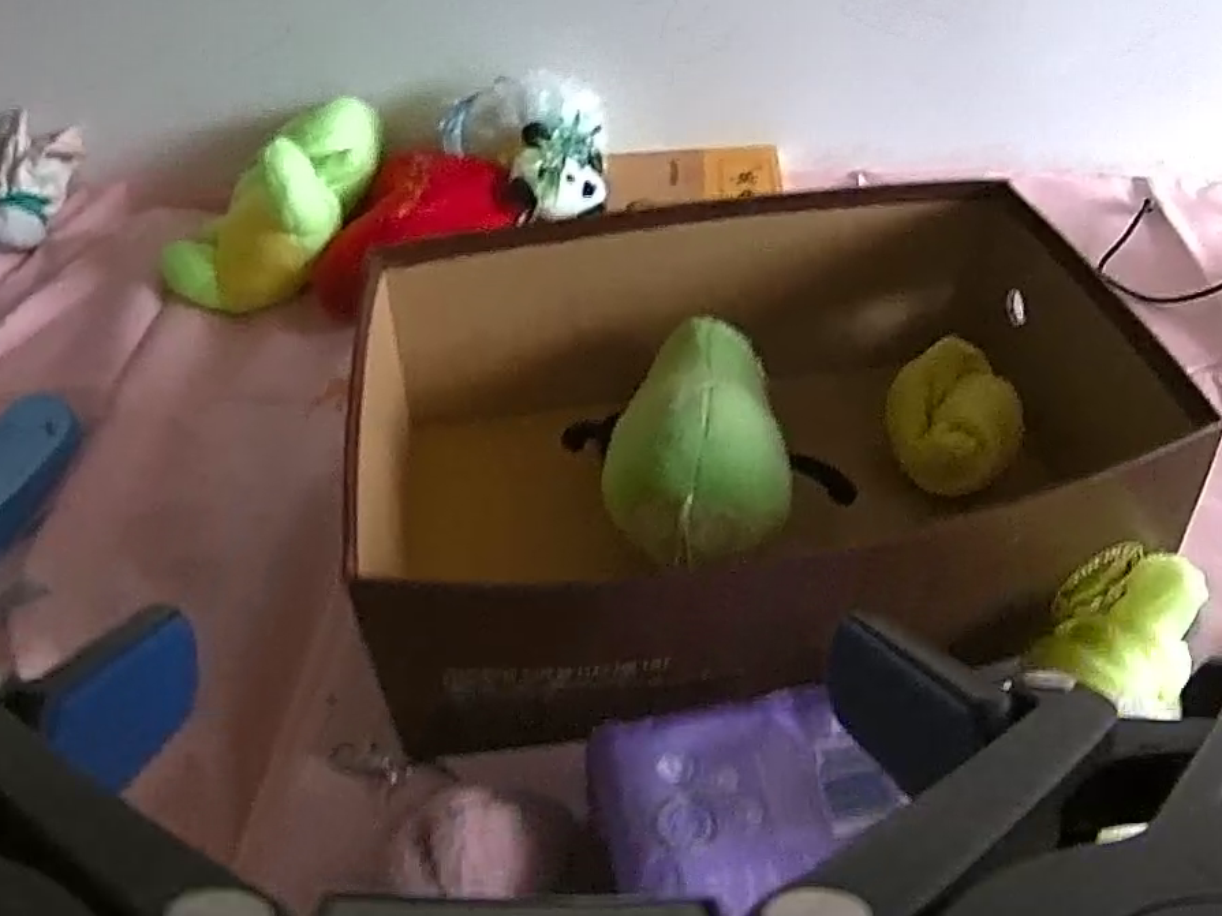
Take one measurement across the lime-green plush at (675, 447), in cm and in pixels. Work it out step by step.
Physical size ~ 7.8 cm
Endpoints: (602, 470), (775, 418)
Size in pixels = sqrt((775 - 602)**2 + (470 - 418)**2) = 181 px
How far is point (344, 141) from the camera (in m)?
0.682
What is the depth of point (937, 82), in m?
0.673
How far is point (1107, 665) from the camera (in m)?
0.307
